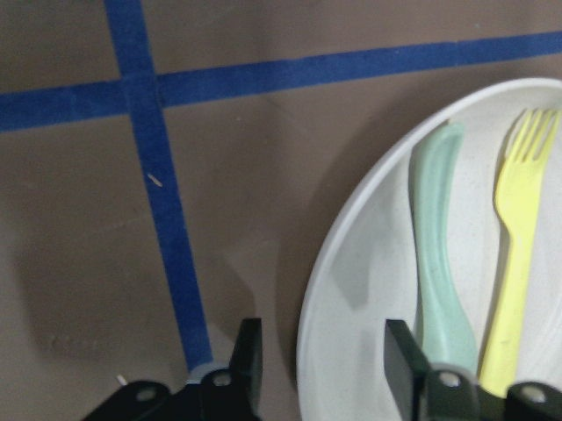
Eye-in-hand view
Operator: hey which is further back, the spot at column 200, row 15 or the spot at column 351, row 231
Robot: Probably the spot at column 351, row 231.
Operator: What's the camera depth reading for the spot at column 480, row 338?
Robot: I'd say 20.8 centimeters.
Operator: How do the spot at column 134, row 262 and the spot at column 279, row 316 compare, which is closer to the camera?
Robot: It's the spot at column 134, row 262.
Operator: What's the z-distance of the spot at column 496, row 264 from the camera?
Robot: It's roughly 19.6 centimeters from the lens.
Operator: Estimate, in the real 3D scene, the distance from the spot at column 279, row 316 to the spot at column 134, row 262.
Robot: My estimate is 6.3 centimeters.
Operator: For the log: distance between the spot at column 496, row 264 and the spot at column 200, row 15?
Robot: Looks like 17.0 centimeters.
Operator: How far is the spot at column 190, row 131 from where the picture was taken?
Robot: It's about 13.6 centimeters away.
